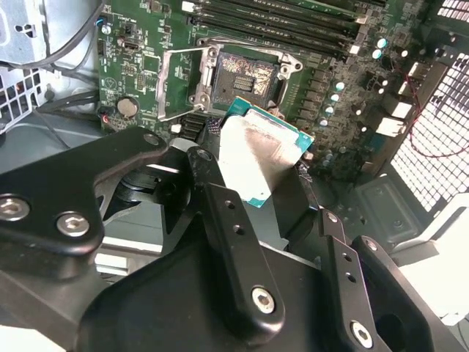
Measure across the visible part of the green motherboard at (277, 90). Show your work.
True span ≈ 28.7 cm
Opposite edges: (100, 90), (386, 90)
Span in the image = 386 - 100 = 286 px
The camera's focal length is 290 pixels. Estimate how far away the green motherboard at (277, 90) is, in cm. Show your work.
Distance = focal length · true span / span in the image = 290 · 28.7 / 286 = 29.1 cm
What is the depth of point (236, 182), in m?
0.147
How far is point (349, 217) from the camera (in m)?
0.298
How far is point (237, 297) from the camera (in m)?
0.060
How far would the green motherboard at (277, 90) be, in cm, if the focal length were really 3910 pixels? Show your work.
Distance = focal length · true span / span in the image = 3910 · 28.7 / 286 = 392.4 cm
